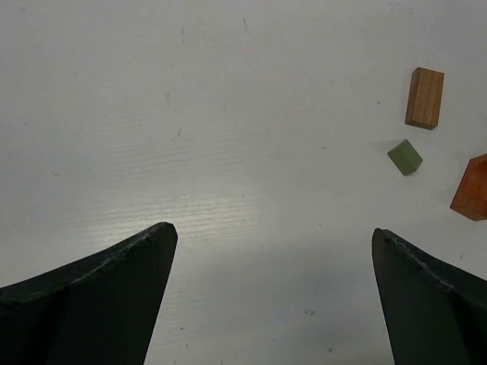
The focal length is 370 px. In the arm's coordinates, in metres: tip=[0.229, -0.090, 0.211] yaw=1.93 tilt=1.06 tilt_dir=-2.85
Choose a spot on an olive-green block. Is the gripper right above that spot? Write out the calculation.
Olive-green block: at (404, 155)
Spot straight below the gripper: (252, 247)
Error right in the image ≈ 0.149 m
Error up in the image ≈ 0.093 m
Image right, in the arm's axes = (cos(yaw), sin(yaw)) = (cos(1.93), sin(1.93)) = (-0.352, 0.936)
Image up, in the arm's axes = (-sin(yaw), cos(yaw)) = (-0.936, -0.352)
Move = error right × image right + error up × image up = 0.149 × (-0.352, 0.936) + 0.093 × (-0.936, -0.352) = (-0.139, 0.107) m
Goal = tip + move = (0.229, -0.090) + (-0.139, 0.107) = (0.090, 0.017) m
Length of the move = √((-0.139)² + 0.107²) = 0.175 m
Lined up (within 0.02 m)? 0.175 ≥ 0.02, so no
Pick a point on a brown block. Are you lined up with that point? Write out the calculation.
Brown block: at (425, 98)
Spot straight below the gripper: (252, 247)
Error right in the image ≈ 0.172 m
Error up in the image ≈ 0.153 m
Image right, in the arm's axes = (cos(yaw), sin(yaw)) = (cos(1.93), sin(1.93)) = (-0.352, 0.936)
Image up, in the arm's axes = (-sin(yaw), cos(yaw)) = (-0.936, -0.352)
Move = error right × image right + error up × image up = 0.172 × (-0.352, 0.936) + 0.153 × (-0.936, -0.352) = (-0.204, 0.107) m
Goal = tip + move = (0.229, -0.090) + (-0.204, 0.107) = (0.025, 0.017) m
Length of the move = √((-0.204)² + 0.107²) = 0.230 m
Lined up (within 0.02 m)? 0.230 ≥ 0.02, so no
